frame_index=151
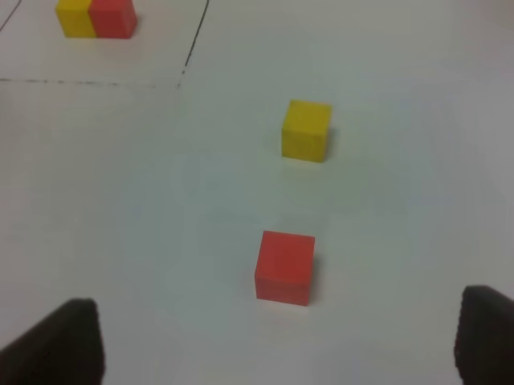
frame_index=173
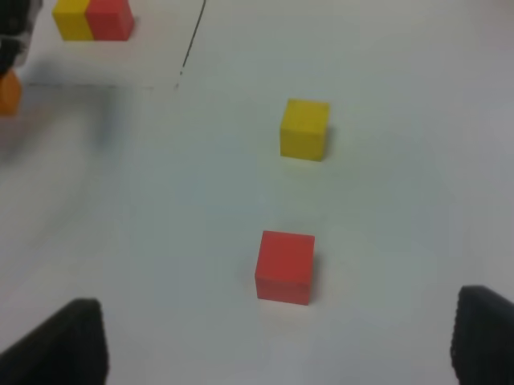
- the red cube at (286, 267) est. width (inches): 1.6
